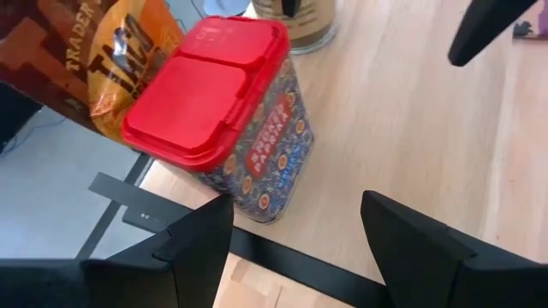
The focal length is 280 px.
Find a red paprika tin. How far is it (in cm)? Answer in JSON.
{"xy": [216, 120], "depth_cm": 8.6}
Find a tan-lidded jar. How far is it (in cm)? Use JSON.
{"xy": [311, 26], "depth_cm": 18.1}
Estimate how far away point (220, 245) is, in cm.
8.7
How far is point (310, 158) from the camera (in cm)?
16.1
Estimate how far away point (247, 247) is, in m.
0.117
